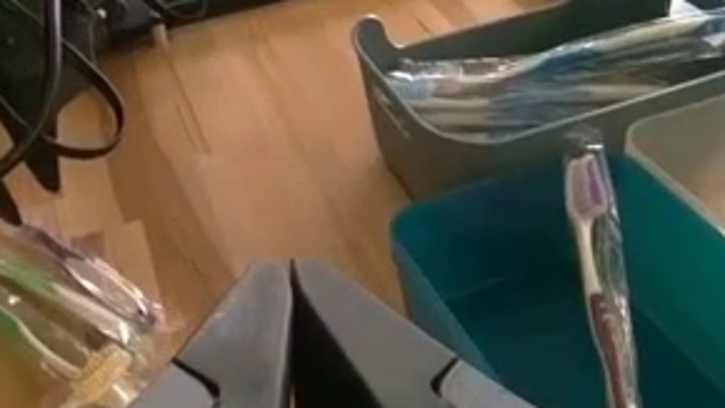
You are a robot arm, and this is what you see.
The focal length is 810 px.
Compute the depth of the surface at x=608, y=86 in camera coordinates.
19.1 in
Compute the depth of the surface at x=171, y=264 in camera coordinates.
17.9 in
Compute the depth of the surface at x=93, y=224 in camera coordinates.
18.9 in
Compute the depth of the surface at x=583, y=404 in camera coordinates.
15.4 in
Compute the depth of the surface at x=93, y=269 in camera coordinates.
17.3 in
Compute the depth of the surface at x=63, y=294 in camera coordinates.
16.8 in
